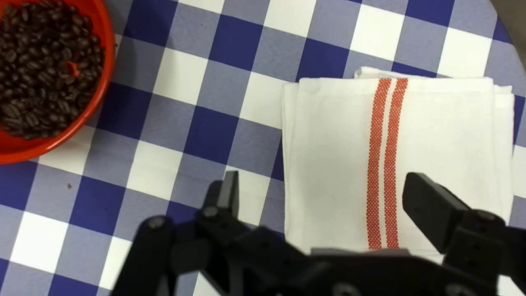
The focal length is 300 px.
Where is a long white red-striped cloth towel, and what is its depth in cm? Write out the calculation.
Pixel: (380, 126)
Edge pixels: (284, 161), (510, 164)
Size in the image = sqrt((510 - 284)^2 + (164 - 161)^2) = 226 px
True size: about 19.1 cm
Depth = focal length * true size / size in the image = 300 * 19.1 / 226 = 25.4 cm
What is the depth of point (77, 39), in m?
0.26
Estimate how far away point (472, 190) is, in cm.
25.0
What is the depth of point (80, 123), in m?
0.21
